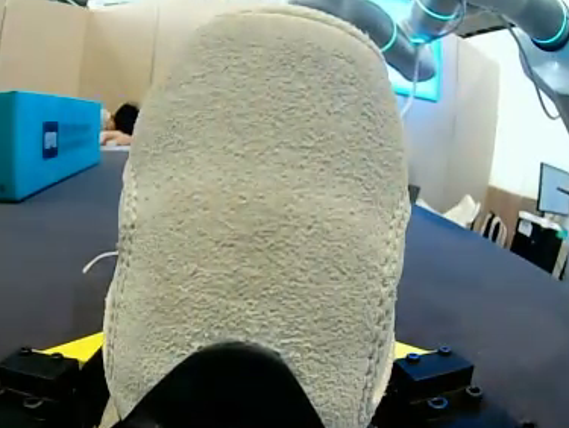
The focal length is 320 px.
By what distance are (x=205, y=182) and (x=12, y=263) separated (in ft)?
0.706

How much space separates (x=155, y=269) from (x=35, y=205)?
0.356m

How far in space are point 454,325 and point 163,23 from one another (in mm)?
2623

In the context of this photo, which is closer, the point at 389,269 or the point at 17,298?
the point at 389,269

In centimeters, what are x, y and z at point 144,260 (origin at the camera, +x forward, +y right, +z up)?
(5.9, -2.8, -0.9)

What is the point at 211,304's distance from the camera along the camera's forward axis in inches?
2.26

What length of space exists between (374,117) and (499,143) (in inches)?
131.73

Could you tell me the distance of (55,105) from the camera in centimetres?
37.0

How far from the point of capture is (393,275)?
0.216 feet

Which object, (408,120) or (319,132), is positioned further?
(408,120)

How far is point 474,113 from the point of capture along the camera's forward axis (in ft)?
7.729

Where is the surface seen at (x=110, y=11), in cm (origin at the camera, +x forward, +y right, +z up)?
(197.7, -137.4, 170.4)

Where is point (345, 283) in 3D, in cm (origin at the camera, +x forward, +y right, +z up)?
(6.2, 1.2, -1.3)

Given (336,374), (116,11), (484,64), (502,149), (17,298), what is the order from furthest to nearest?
(502,149) > (484,64) > (116,11) > (17,298) > (336,374)

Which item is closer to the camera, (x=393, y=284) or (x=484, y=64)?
(x=393, y=284)

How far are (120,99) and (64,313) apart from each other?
251.9 centimetres

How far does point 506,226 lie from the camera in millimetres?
2432

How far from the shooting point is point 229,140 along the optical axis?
61 millimetres

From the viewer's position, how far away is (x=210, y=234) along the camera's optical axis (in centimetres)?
5.9

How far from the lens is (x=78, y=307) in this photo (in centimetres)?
14.8

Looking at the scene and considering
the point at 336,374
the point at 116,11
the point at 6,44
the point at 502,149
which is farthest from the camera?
the point at 502,149

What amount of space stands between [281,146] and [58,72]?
2.793m

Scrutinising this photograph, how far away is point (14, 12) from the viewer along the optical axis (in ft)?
4.412
